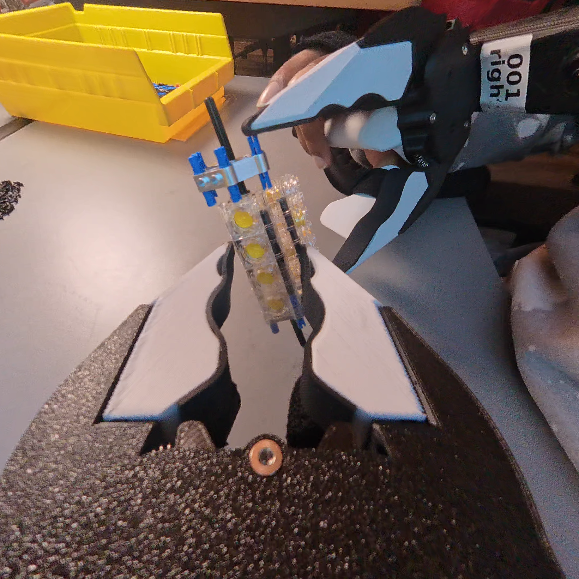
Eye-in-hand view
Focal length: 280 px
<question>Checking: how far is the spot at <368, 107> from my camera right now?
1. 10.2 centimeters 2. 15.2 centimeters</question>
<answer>2. 15.2 centimeters</answer>
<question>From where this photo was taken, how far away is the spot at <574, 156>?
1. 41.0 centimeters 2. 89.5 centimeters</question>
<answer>1. 41.0 centimeters</answer>
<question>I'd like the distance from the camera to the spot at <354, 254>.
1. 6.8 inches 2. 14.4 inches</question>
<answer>1. 6.8 inches</answer>
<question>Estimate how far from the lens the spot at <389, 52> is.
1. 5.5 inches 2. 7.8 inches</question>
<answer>1. 5.5 inches</answer>
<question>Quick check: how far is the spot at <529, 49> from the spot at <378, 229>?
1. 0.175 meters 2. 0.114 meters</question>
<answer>2. 0.114 meters</answer>
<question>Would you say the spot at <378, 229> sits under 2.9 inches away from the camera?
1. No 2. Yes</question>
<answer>1. No</answer>
